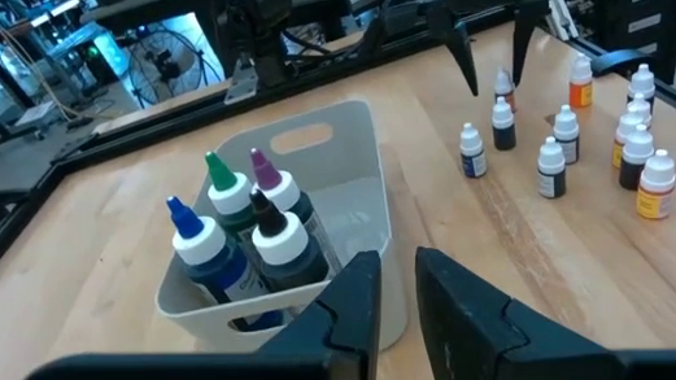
### What is the depth gap between the gripper fingertips and the green bottle, along the approach direction only? Roughly is fine.
16 cm along the approach axis.

### For alignment with the green bottle, is a left correction of the hand required? Write 1 for yes and 0 for no.
1

